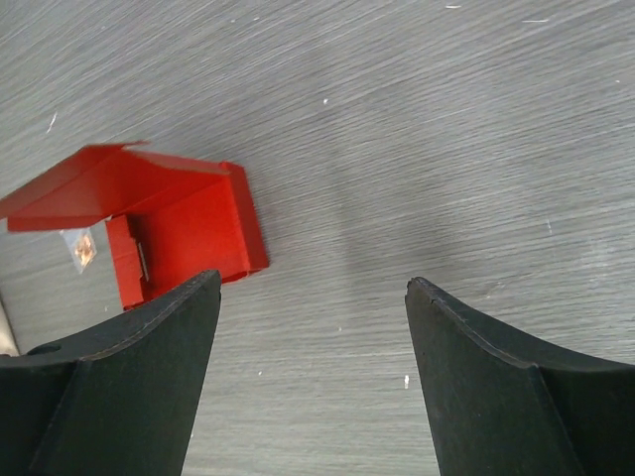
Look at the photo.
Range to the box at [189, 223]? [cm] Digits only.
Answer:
31.9
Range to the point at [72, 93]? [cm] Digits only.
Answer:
38.2
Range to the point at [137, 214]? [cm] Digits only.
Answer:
32.9
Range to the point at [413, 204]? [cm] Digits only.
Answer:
24.4
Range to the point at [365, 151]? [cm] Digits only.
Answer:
25.7
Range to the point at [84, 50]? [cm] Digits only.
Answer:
37.4
